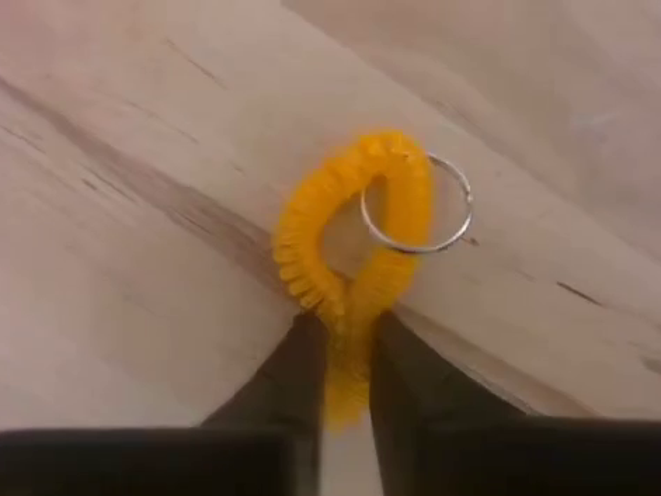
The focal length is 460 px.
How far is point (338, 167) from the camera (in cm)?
9.9
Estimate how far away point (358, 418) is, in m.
0.114
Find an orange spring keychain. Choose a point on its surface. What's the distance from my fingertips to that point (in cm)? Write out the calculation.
Where the fingertips would meet: pixel (343, 332), depth: about 10.9 cm
Orange spring keychain: pixel (388, 156), depth: about 9.8 cm
Ahead = object depth - fingertip depth = 9.8 - 10.9 = -1.1 cm
Right of the fingertips: about 0.9 cm
Down from the fingertips: about -4.0 cm
Total distance = sqrt(ahead^2 + right^2 + down^2) = sqrt((-1.1)^2 + 0.9^2 + (-4.0)^2) = 4.2 cm
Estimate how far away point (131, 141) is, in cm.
9.9
